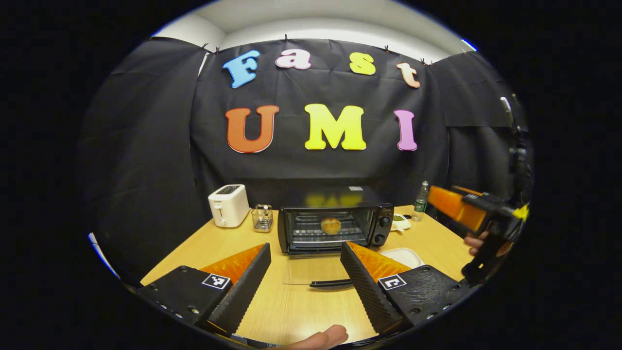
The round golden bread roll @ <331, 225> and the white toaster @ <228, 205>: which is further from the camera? The white toaster.
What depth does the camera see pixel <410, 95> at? About 708 mm.
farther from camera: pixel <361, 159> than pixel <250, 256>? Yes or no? Yes.
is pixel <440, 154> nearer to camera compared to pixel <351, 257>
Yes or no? No.
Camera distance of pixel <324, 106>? About 749 mm.
